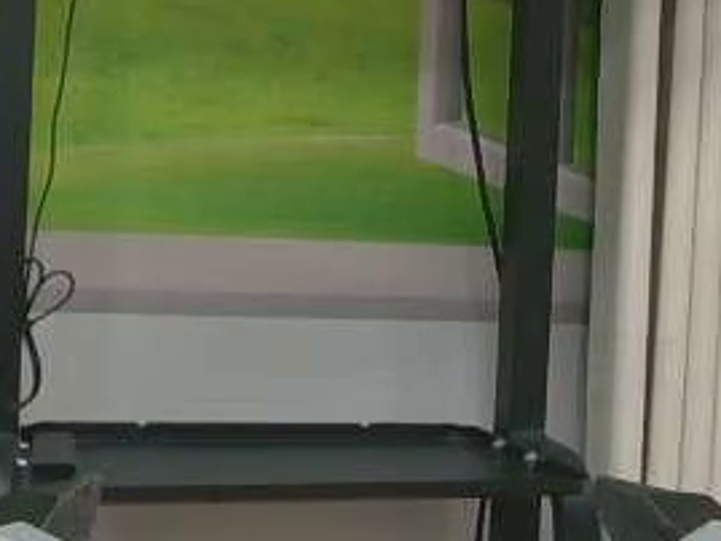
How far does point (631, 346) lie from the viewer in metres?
1.095

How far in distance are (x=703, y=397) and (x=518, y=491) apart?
1.011 feet

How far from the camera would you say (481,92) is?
117.6 centimetres

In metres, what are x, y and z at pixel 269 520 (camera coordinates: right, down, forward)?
(-0.100, 0.272, 1.136)

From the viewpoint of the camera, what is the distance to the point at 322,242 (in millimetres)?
1137

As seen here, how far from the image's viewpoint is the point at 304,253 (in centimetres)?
113.3

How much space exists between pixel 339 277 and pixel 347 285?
0.013m

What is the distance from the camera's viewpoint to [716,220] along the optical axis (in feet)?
3.622

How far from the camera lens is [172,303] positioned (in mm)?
1100

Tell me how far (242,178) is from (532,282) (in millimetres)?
321

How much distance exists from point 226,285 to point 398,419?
0.800ft

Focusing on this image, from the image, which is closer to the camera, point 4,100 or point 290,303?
point 4,100

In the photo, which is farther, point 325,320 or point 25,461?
point 325,320

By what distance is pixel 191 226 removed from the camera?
1101 millimetres

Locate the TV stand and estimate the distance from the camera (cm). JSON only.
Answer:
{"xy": [261, 464], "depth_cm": 90.3}

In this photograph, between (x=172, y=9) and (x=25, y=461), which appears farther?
(x=172, y=9)

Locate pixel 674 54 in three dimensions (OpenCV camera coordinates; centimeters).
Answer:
(32.1, -22.3, 109.6)

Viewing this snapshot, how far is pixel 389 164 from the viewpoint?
1153 mm
